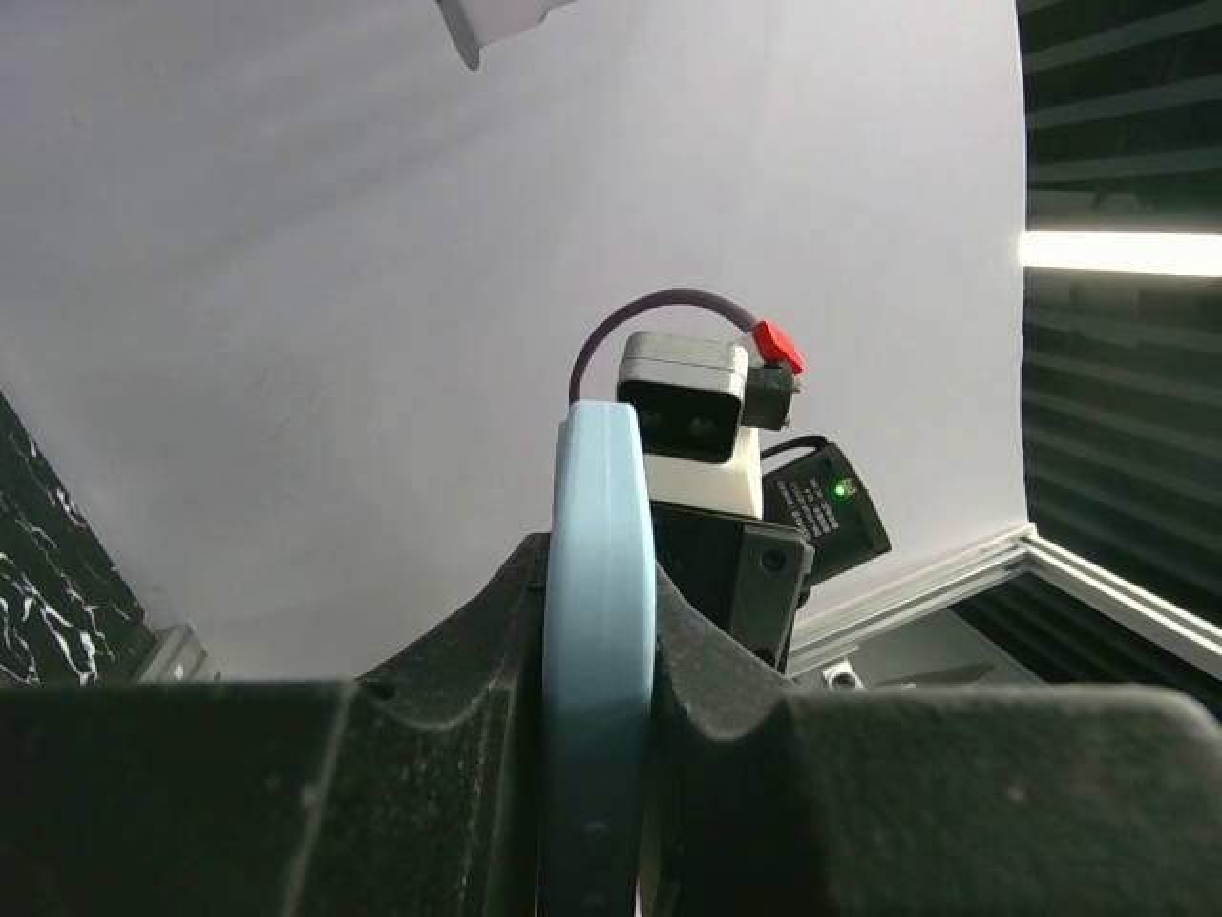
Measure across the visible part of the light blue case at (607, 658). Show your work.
Real size ≈ 1.3 cm
Opposite edges: (543, 658), (653, 659)
Apparent size = √((653 − 543)² + (659 − 658)²) = 110 px
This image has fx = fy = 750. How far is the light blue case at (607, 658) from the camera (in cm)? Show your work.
Depth = focal length × real size ÷ apparent size = 750 × 1.3 ÷ 110 = 8.9 cm
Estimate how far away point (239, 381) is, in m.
0.673
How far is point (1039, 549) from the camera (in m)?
0.885
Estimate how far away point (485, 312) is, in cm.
68.7
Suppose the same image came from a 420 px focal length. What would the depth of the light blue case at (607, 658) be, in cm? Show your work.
Depth = focal length × real size ÷ apparent size = 420 × 1.3 ÷ 110 = 5.0 cm
